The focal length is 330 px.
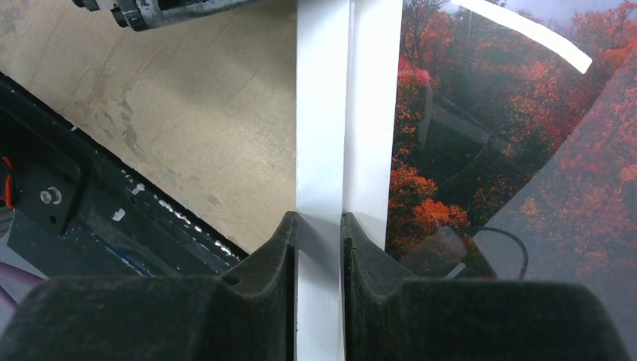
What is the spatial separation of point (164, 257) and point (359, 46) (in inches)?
7.88

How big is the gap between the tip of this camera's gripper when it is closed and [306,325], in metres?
0.050

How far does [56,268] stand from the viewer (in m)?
0.266

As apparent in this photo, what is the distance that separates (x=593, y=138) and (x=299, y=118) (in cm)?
13.3

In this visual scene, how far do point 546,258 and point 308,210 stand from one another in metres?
0.125

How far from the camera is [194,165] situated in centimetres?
21.7

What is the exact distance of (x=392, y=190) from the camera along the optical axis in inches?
6.69

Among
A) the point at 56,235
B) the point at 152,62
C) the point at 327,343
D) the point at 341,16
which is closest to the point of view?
the point at 341,16

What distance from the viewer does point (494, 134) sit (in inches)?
6.10

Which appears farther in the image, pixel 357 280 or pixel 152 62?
pixel 152 62

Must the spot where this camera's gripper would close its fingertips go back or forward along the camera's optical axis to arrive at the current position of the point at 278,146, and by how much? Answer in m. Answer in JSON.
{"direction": "forward", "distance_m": 0.048}

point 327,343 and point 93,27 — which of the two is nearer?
point 327,343

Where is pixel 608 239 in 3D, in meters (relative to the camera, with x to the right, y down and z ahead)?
(0.136, 0.026, 0.155)

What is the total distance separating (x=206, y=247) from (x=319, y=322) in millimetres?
113

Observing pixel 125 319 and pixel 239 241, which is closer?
pixel 125 319

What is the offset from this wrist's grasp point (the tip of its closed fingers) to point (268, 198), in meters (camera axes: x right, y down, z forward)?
(-0.034, -0.007, 0.059)

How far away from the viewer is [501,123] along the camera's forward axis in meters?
0.153

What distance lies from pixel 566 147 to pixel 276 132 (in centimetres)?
14.9

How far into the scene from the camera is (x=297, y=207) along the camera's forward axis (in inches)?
5.54

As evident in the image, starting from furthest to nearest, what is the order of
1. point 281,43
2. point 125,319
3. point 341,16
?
point 281,43 > point 341,16 > point 125,319

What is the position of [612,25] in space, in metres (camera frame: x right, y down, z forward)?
(0.124, -0.069, 0.139)

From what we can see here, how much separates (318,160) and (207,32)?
11.8 cm

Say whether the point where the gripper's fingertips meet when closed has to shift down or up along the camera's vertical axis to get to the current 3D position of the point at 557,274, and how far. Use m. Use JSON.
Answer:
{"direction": "down", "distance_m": 0.030}

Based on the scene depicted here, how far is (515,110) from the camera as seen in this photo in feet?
0.491

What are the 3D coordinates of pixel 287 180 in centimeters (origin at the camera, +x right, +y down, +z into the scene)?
(-2.3, -0.4, 20.2)

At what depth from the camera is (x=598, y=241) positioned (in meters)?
0.156

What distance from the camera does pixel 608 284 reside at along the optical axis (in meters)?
0.160
